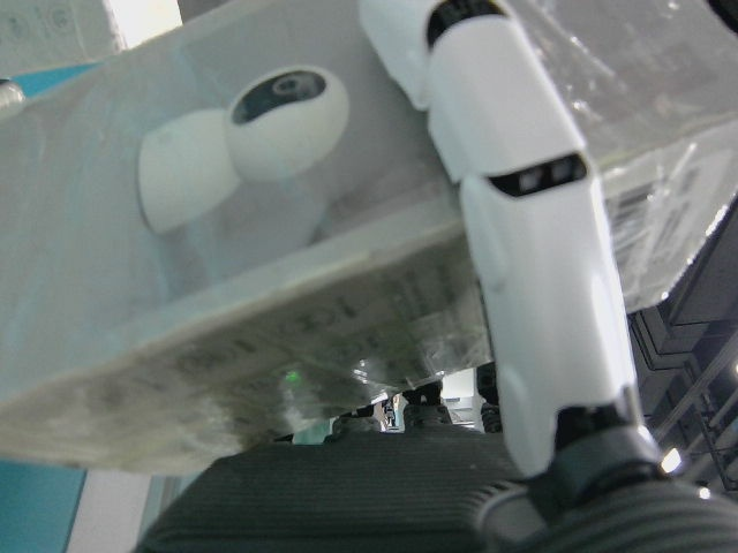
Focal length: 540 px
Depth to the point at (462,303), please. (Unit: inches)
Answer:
4.3 inches
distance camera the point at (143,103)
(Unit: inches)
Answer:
5.0 inches
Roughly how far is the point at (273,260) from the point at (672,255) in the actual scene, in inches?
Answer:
3.6 inches
